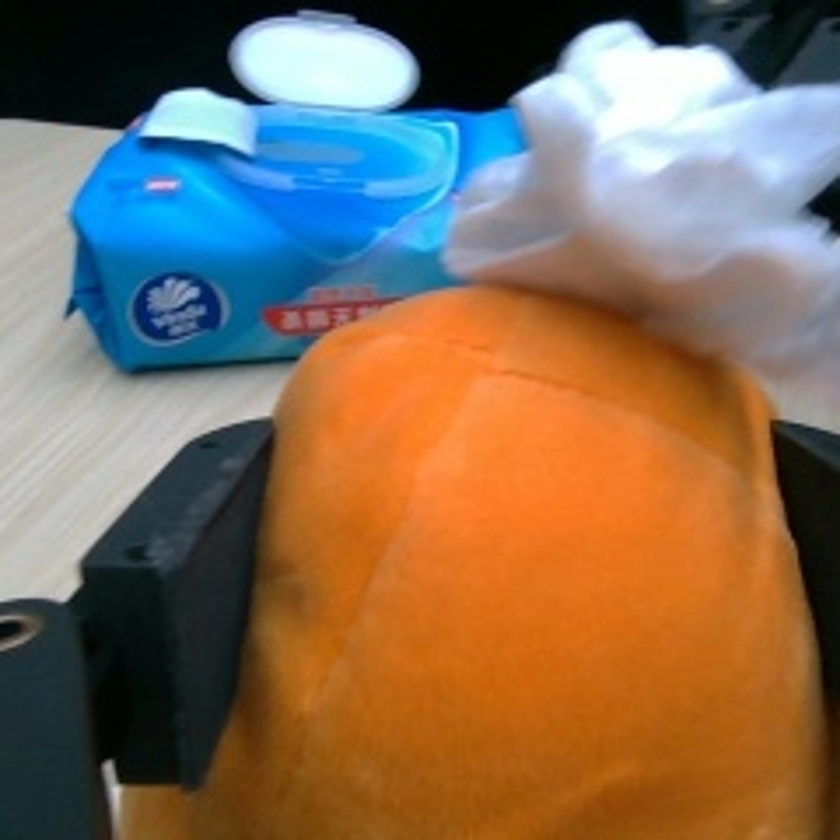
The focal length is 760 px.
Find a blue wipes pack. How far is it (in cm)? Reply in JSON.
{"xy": [264, 211], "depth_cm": 28.1}
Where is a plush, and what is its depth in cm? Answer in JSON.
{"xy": [530, 673], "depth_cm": 7.1}
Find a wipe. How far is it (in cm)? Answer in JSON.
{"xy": [645, 218], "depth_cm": 7.8}
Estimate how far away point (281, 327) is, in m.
0.295
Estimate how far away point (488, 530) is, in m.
0.075
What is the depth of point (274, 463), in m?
0.091
